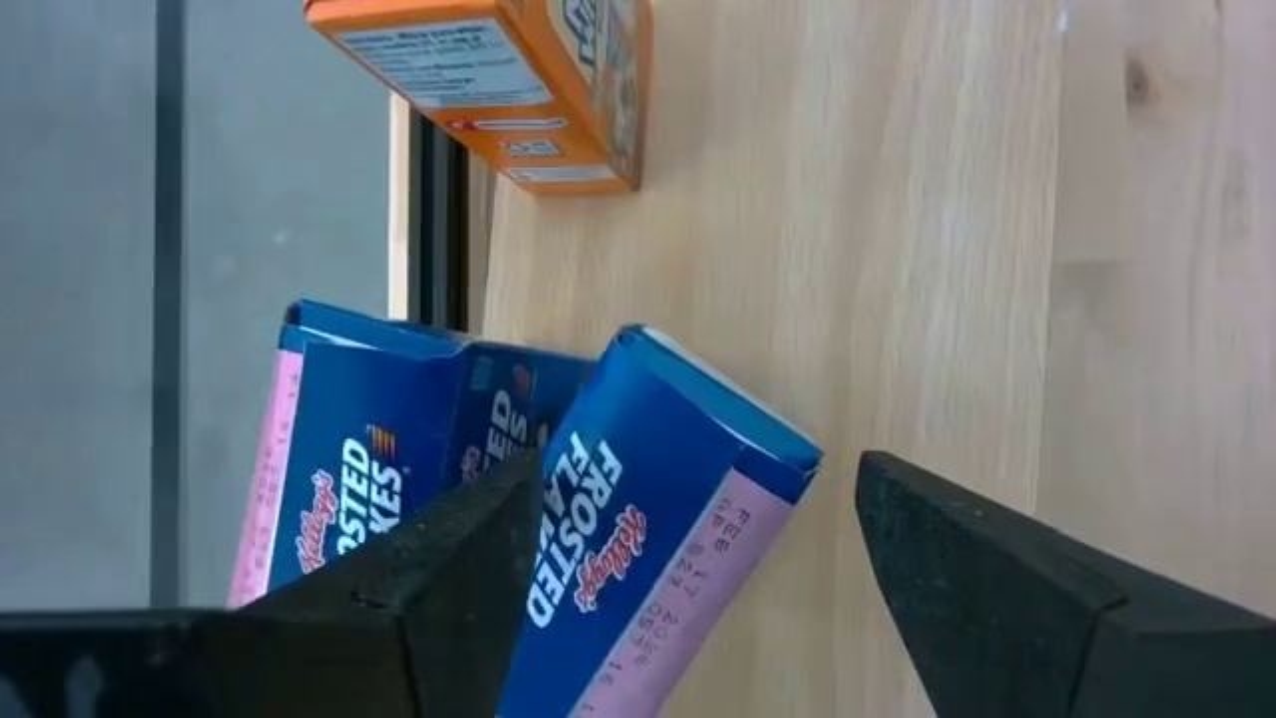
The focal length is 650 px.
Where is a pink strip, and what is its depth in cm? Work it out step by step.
Position in the image: (746, 515)
Opposite edges: (653, 590), (711, 629)
Span in pixels = sqrt((711 - 653)^2 + (629 - 590)^2) = 70 px
Physical span ≈ 1.1 cm
Depth = focal length * physical span / span in pixels = 650 * 1.1 / 70 = 10.2 cm
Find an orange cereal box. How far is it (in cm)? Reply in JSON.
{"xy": [525, 70], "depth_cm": 14.5}
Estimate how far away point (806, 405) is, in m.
0.221
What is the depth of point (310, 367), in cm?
11.8
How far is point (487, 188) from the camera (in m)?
0.284
